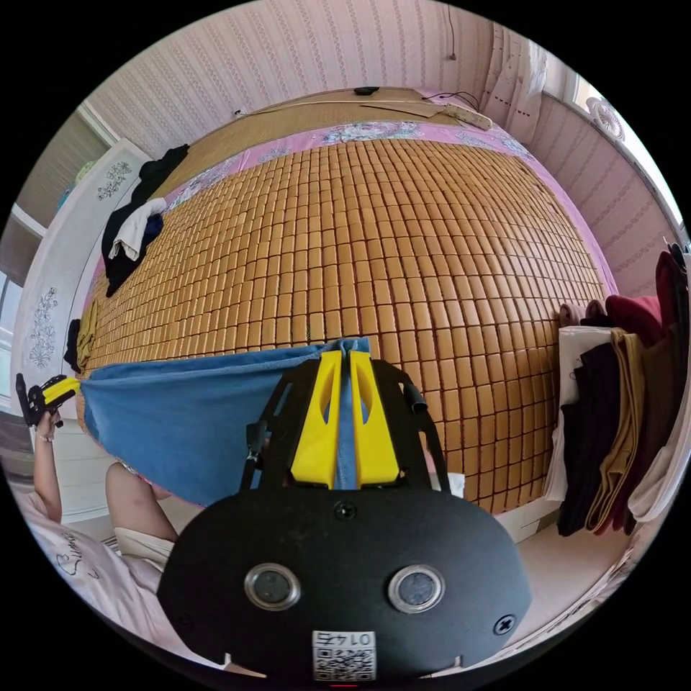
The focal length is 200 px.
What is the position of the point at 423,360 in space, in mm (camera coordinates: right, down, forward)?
(90, 7, 226)

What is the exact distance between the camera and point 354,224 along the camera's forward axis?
0.28m

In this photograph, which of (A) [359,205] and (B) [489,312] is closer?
(B) [489,312]

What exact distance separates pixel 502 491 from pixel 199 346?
0.49 m

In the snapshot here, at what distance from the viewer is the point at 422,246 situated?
0.26 metres

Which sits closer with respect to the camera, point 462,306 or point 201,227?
point 462,306

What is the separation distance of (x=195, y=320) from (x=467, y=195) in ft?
1.77

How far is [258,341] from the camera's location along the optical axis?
0.26 m

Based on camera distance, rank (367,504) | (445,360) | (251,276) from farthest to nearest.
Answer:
(251,276) > (445,360) > (367,504)

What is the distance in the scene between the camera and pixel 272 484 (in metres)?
0.05

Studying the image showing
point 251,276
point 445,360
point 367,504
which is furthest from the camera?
point 251,276

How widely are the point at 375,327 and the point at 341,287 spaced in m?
0.07

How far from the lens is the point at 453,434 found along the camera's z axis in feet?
0.68

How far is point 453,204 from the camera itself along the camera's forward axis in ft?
0.85

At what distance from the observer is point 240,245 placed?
30.5 centimetres

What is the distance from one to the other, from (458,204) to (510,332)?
234 mm

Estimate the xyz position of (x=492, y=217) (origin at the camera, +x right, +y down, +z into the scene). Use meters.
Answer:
(0.255, -0.237, 0.248)

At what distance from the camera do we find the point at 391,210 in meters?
0.27

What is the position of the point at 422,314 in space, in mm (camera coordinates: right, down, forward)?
(93, -48, 235)

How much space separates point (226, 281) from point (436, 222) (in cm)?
35.8

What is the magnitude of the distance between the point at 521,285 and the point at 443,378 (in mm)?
196

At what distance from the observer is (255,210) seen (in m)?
0.32
